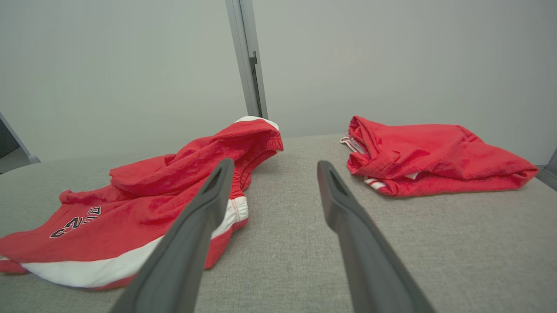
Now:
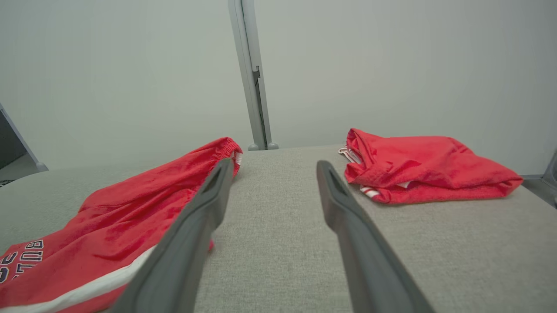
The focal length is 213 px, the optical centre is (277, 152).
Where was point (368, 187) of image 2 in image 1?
[373, 178]
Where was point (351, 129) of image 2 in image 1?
[354, 117]
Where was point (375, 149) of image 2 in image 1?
[380, 138]
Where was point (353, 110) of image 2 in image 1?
[354, 98]
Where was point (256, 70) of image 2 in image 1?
[253, 56]
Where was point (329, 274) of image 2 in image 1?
[332, 274]
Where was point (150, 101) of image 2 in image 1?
[142, 90]
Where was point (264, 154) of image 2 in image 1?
hidden
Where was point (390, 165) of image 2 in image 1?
[398, 155]
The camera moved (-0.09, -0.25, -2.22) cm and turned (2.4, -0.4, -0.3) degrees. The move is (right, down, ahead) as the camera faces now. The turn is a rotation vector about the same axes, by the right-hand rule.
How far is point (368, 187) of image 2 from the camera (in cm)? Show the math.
Same point in image 1: (373, 178)
Lens distortion: small
With the camera's turn undone = (373, 178) rotated by (-2.4, 0.4, 0.3) degrees = (375, 188)
Parallax in x = 375 - 368 = 7 px, too small to triangulate
Depth: about 27.8 cm
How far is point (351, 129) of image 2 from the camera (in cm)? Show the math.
Same point in image 1: (354, 117)
Lens distortion: small
With the camera's turn undone = (354, 117) rotated by (-2.4, 0.4, 0.3) degrees = (355, 126)
Parallax in x = 355 - 351 = 4 px, too small to triangulate
Depth: about 38.7 cm
